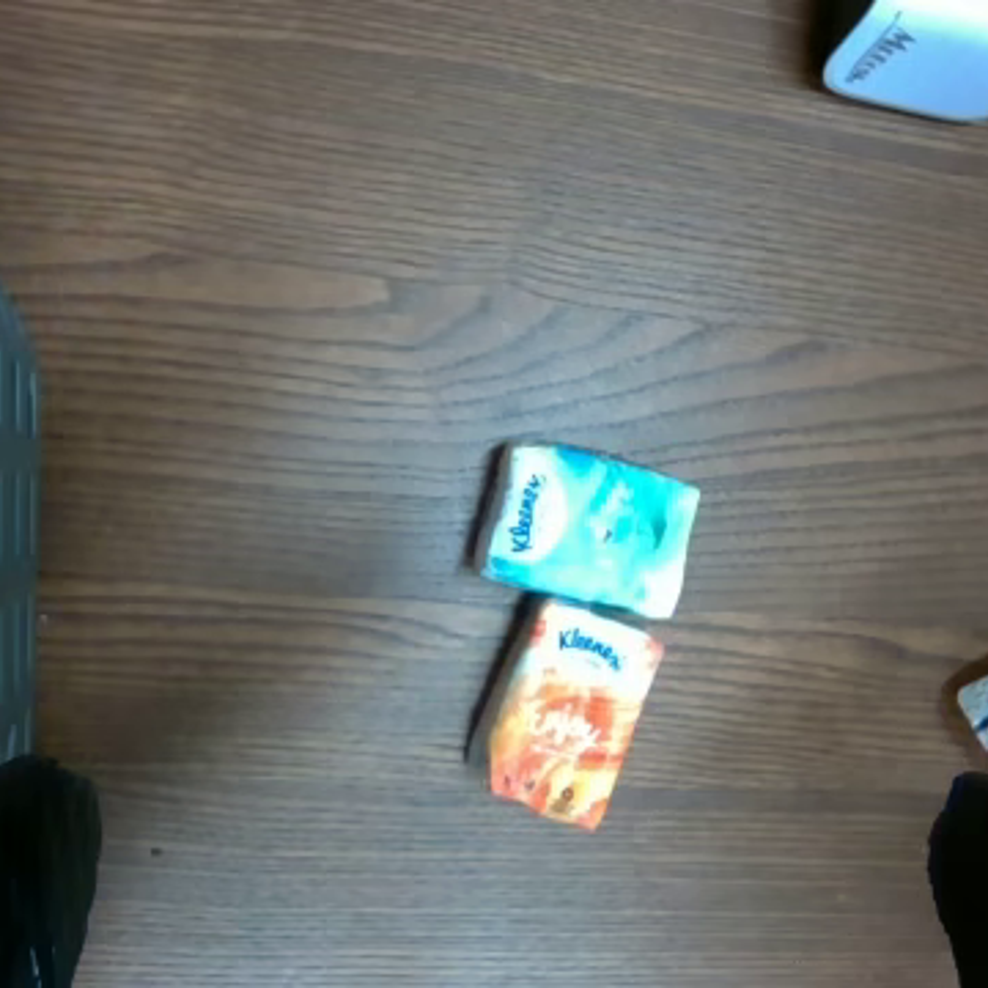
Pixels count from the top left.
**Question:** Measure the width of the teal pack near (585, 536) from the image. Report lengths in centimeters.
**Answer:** 5.2 centimetres

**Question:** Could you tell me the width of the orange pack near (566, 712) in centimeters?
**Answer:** 5.2 centimetres

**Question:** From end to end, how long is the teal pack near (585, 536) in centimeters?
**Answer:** 7.6 centimetres

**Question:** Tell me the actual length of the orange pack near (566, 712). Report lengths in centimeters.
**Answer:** 7.5 centimetres

